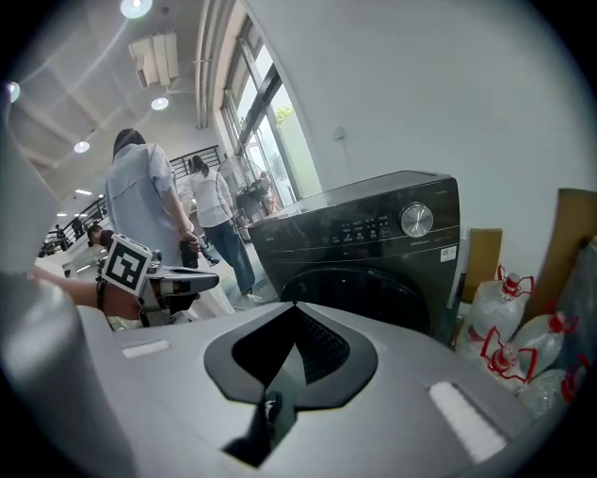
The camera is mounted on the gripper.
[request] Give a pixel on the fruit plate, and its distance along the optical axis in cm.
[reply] I can't tell, because I don't see any fruit plate.
